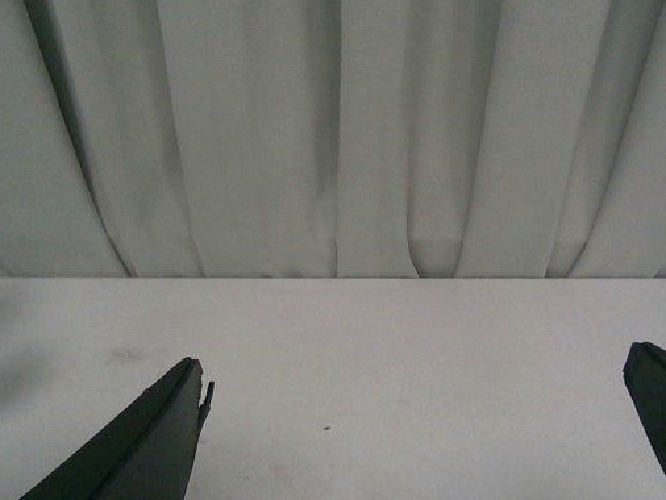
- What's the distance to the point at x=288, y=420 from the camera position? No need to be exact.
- 42 centimeters
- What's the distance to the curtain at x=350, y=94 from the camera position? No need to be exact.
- 43 centimeters
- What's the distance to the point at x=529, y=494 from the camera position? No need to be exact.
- 36 centimeters
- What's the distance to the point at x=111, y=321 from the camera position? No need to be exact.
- 54 centimeters
